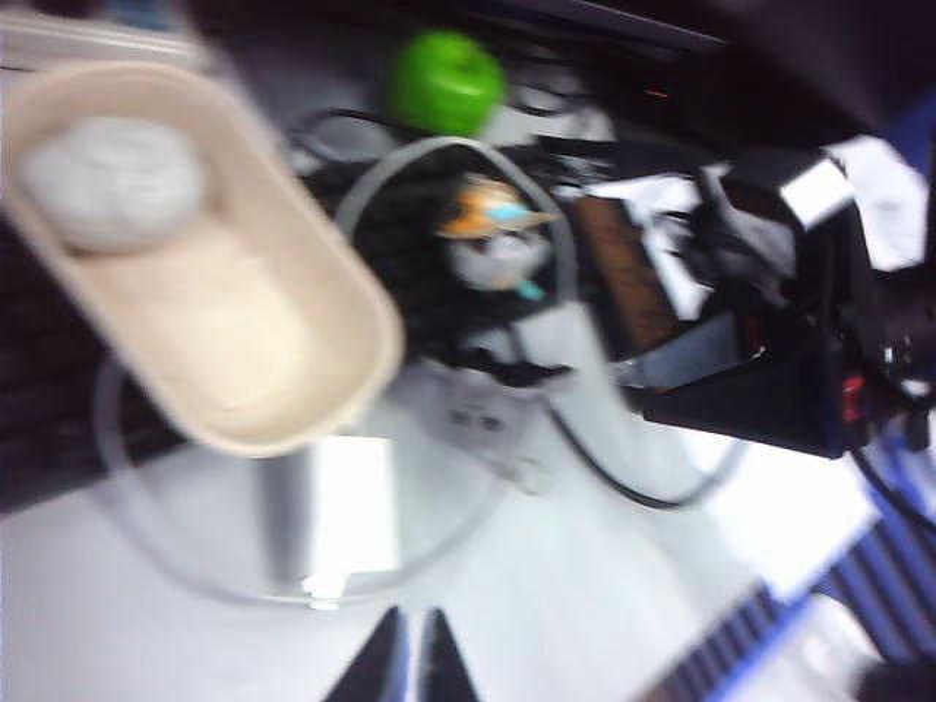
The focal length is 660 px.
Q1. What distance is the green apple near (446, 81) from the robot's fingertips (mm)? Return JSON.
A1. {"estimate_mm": 441}

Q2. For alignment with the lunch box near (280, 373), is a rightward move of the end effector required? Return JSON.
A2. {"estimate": false}

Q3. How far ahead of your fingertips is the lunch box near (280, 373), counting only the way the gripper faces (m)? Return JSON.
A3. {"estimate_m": 0.221}

